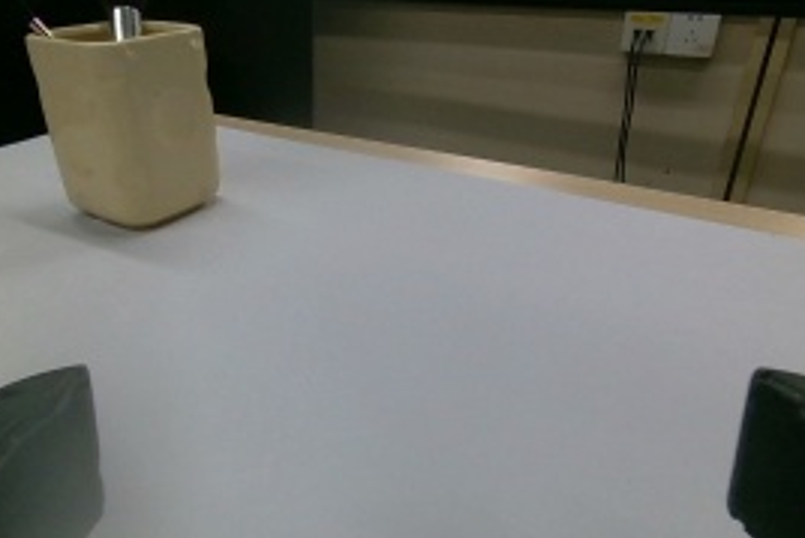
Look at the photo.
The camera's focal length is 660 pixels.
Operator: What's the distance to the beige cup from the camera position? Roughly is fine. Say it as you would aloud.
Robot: thirty-six centimetres
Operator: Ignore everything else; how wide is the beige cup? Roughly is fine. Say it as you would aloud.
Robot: ten centimetres
